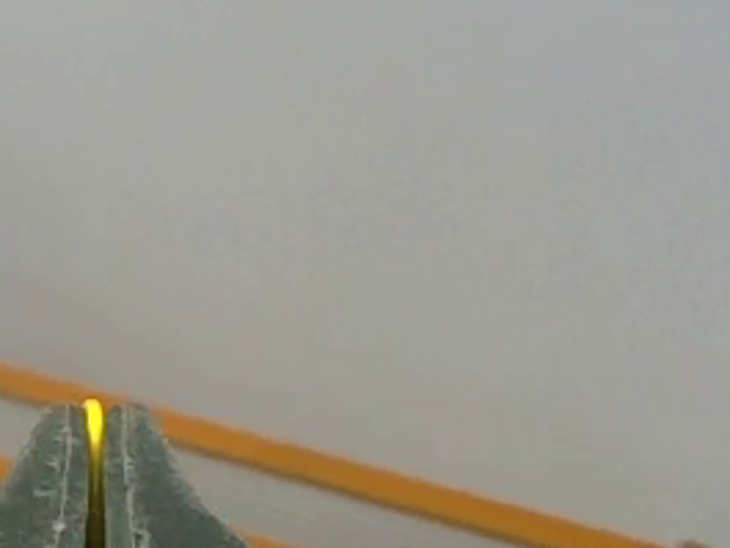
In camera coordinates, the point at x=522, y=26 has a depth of 60.8 cm.
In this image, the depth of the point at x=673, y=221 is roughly 61.6 cm.
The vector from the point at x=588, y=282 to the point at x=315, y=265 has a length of 15.0 cm.
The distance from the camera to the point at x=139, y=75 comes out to 70.0 cm.
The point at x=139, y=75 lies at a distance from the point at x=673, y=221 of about 30.3 cm.
